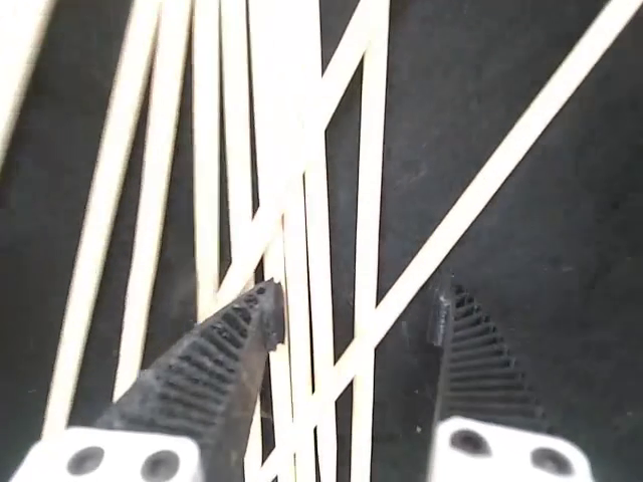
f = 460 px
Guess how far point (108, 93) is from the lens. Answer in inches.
4.8 inches, roughly.

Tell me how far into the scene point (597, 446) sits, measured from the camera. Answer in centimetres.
I'd estimate 14.2 centimetres.

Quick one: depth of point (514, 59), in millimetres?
Around 117 millimetres.

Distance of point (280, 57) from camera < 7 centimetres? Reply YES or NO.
NO

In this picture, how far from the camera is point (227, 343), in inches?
It's about 4.1 inches away.

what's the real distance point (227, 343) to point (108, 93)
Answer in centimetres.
Roughly 7.3 centimetres.

